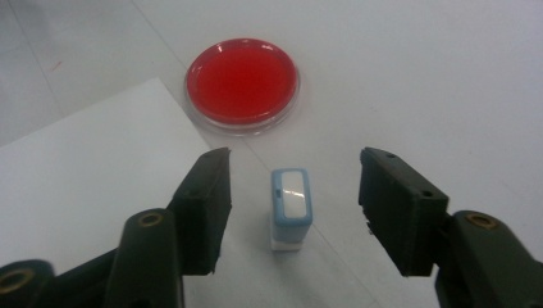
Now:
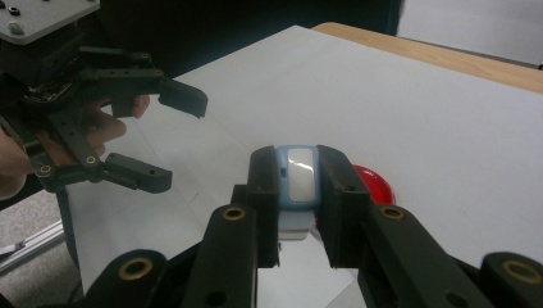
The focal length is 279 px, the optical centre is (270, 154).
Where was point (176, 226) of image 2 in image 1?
[22, 100]
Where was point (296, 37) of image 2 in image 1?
out of view
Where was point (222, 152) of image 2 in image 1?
[104, 11]
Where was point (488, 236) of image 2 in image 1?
[392, 137]
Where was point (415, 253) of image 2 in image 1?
on the gripper
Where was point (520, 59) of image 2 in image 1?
out of view
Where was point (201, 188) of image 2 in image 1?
[67, 55]
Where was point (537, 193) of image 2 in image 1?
[460, 93]
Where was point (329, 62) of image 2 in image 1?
out of view
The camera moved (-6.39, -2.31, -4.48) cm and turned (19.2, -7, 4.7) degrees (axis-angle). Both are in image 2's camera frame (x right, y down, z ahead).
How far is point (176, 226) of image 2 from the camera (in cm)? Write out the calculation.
Same point in image 1: (22, 100)
Lens distortion: small
Corrected for the turn = (22, 100) rotated by (-19.2, 7, -4.7) degrees = (77, 213)
Shift in x = 77 - 176 = -99 px
Pixels from centre = 77 - 270 = -193 px
Depth = (focal length * move right - pixels from centre * move ahead) / shift = (279 * (-6.39) - (-193) * (-4.48)) / (-99) = (-1782.81 - 864.64) / (-99) = -2647.45 / (-99) = 26.7 cm
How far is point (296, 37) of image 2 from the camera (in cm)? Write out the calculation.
Same point in image 1: out of view, so can't triangulate
Depth: about 54.9 cm
